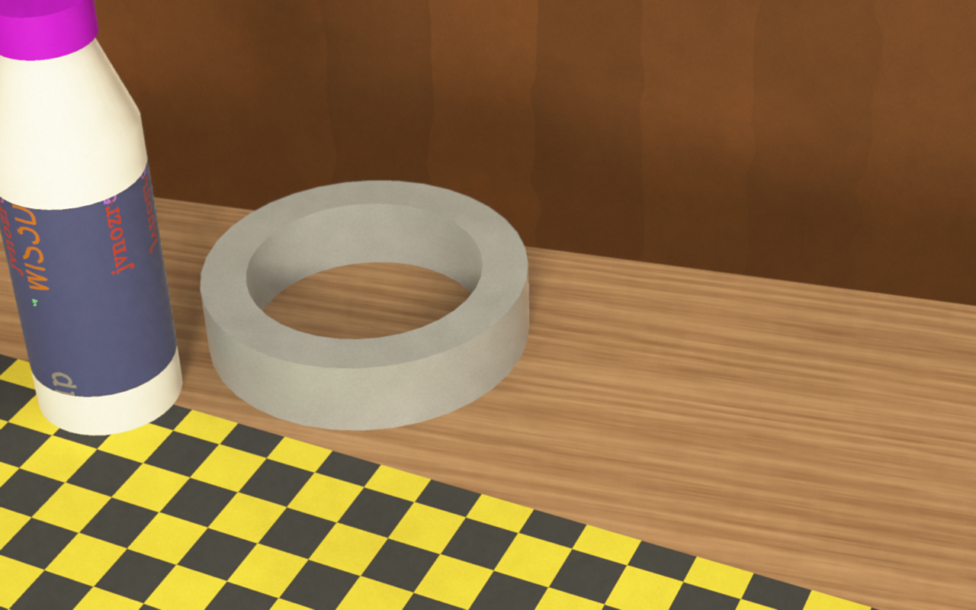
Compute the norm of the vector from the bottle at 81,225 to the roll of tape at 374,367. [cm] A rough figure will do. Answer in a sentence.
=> The actual distance between the bottle at 81,225 and the roll of tape at 374,367 is close to 10 cm.
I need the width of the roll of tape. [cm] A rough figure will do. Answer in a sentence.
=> The real width of the roll of tape is roughly 10 cm.
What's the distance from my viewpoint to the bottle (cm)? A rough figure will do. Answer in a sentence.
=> The camera's distance to the bottle comes out to 53 cm.
